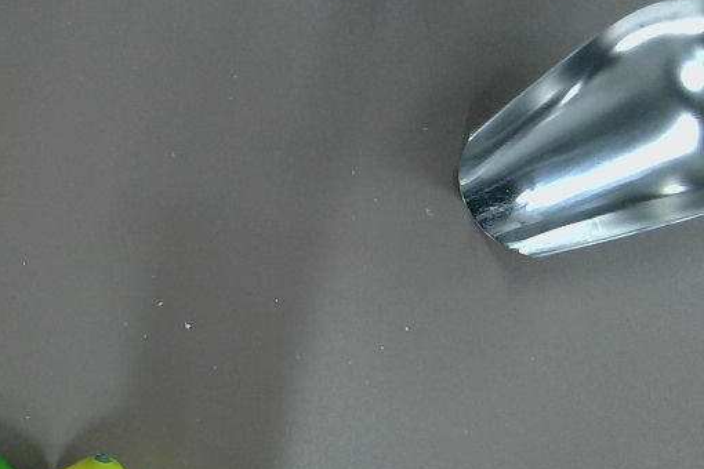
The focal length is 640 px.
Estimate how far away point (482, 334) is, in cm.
33.3
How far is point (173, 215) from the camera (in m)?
0.35
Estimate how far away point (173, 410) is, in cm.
35.5
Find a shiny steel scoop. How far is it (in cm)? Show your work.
Position in the image: (591, 159)
Endpoints: (572, 54), (619, 236)
Apparent size = √((619 - 572)² + (236 - 54)²) = 188 px
Actual size ≈ 9.2 cm
Depth = focal length × actual size / apparent size = 640 × 9.2 / 188 = 31.3 cm
